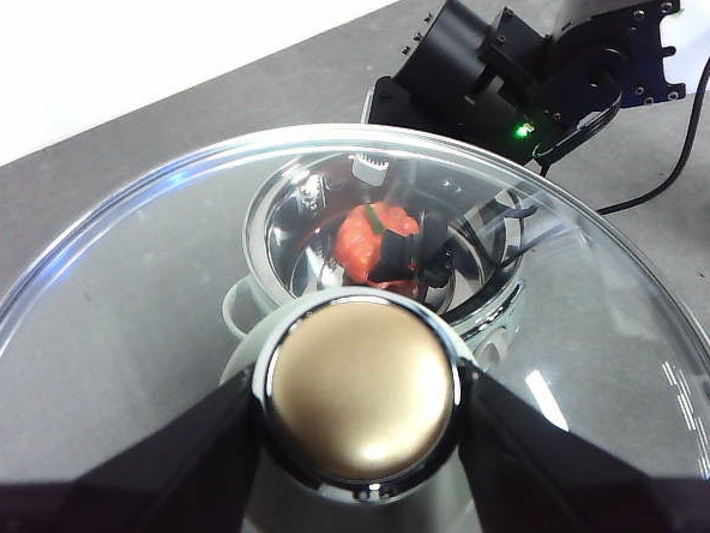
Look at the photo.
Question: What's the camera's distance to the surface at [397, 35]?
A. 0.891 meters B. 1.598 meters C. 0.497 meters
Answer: A.

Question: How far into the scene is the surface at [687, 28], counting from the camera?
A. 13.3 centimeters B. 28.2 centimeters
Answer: B.

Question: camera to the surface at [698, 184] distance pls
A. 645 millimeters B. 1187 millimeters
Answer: A.

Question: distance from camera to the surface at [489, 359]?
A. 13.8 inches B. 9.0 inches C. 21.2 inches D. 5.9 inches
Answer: A.

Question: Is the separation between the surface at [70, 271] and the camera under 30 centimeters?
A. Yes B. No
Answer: A.

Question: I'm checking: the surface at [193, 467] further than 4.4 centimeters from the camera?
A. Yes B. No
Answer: A.

